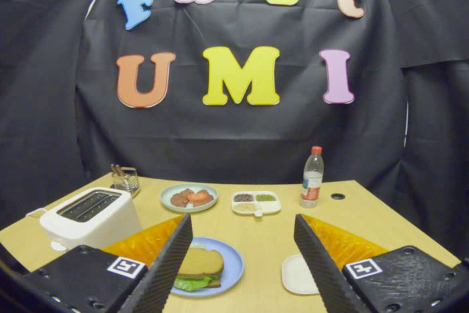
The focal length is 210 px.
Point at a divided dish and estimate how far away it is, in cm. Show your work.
Pixel: (256, 202)
Opposite edges: (230, 204), (281, 204)
Size in the image = 281 − 230 = 51 px
Real size ≈ 16.3 cm
Distance from the camera = focal length × real size / size in the image = 210 × 16.3 / 51 = 67.1 cm
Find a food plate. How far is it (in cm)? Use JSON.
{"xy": [189, 198], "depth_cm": 63.2}
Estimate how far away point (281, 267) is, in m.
0.347
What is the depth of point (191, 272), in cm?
25.9
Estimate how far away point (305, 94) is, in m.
0.964
